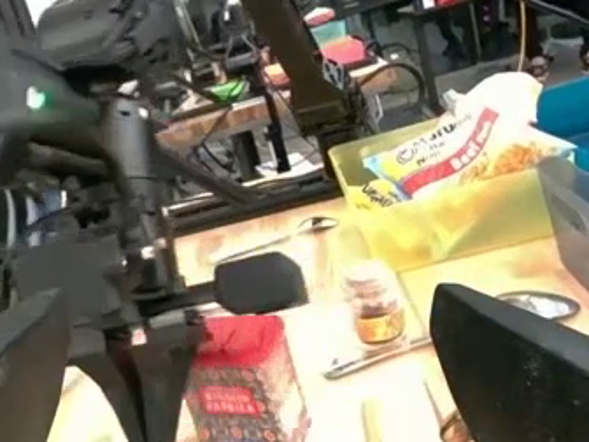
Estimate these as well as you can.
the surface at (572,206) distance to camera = 423 millimeters.
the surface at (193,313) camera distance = 291 millimeters.
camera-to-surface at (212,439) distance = 343 millimeters.
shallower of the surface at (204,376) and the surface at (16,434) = The surface at (16,434).
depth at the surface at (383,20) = 4069 millimeters.
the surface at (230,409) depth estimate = 323 millimeters.
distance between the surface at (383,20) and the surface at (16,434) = 4286 millimeters.
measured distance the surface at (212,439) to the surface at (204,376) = 56 millimeters.
